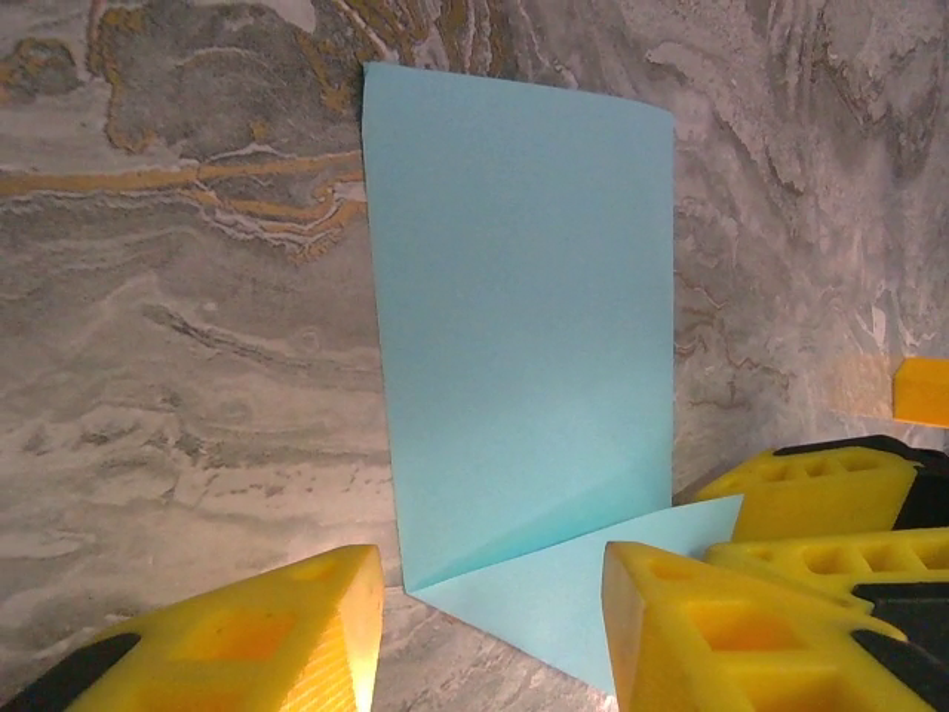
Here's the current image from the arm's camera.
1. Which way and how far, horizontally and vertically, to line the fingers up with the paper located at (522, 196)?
right 0.007 m, then up 0.048 m
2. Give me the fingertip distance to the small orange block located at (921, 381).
about 0.380 m
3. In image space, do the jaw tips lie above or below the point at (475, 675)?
above
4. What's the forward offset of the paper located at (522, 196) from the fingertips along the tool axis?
about 0.064 m
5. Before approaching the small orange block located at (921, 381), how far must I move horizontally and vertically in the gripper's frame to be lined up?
right 0.269 m, then down 0.096 m
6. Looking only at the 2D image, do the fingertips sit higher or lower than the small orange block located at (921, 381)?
lower
